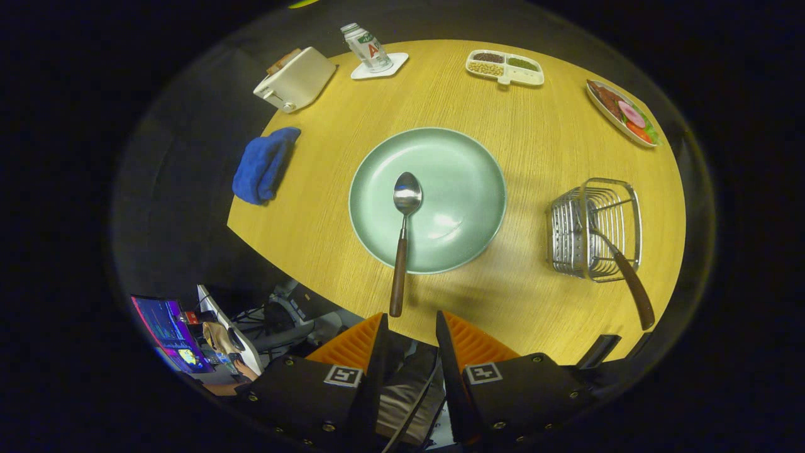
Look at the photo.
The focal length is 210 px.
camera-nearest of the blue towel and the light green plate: The light green plate
